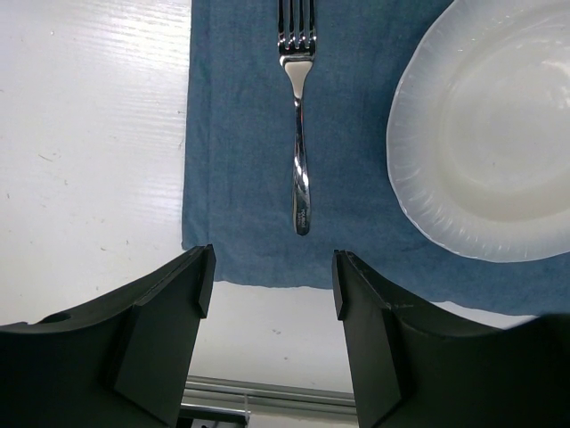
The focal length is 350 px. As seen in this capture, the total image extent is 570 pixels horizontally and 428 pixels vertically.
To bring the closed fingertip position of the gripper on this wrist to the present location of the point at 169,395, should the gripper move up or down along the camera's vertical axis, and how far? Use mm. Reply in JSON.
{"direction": "down", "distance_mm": 37}

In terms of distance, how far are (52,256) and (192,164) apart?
0.577ft

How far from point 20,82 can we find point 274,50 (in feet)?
0.64

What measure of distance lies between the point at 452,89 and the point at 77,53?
27.0cm

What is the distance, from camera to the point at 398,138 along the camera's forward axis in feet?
0.77

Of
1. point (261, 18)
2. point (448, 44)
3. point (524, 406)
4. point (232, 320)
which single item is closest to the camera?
point (524, 406)

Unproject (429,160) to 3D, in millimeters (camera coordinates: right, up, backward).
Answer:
(104, 41, -251)

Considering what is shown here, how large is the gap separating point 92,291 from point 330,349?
0.26m

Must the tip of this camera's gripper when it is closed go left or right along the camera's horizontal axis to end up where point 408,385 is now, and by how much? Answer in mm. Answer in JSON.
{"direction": "right", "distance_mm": 29}

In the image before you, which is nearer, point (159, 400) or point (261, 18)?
point (159, 400)

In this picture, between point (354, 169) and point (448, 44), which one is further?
point (354, 169)

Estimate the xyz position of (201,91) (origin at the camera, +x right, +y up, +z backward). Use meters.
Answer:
(-0.062, 0.093, -0.258)

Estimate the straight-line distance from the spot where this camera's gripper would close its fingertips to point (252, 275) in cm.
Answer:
18.6

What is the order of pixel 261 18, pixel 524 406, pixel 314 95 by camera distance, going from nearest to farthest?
1. pixel 524 406
2. pixel 261 18
3. pixel 314 95

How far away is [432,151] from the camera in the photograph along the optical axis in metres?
0.25

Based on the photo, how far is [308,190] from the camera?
11.36 inches

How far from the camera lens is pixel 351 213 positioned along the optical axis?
0.976 feet

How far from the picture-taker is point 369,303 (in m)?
0.09

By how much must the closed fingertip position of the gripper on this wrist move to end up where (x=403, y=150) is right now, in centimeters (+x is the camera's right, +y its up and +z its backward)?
(8.8, 6.3, -9.0)

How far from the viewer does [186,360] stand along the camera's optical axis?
12.3 cm

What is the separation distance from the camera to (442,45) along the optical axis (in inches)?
8.23

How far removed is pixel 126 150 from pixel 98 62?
0.07 meters

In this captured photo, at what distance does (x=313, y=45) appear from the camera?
0.24 metres

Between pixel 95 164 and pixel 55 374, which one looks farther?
pixel 95 164

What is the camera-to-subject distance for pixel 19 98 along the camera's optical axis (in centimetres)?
26.8

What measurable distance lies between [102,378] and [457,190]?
0.27m

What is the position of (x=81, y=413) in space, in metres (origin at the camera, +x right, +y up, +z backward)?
(-0.039, -0.037, -0.066)
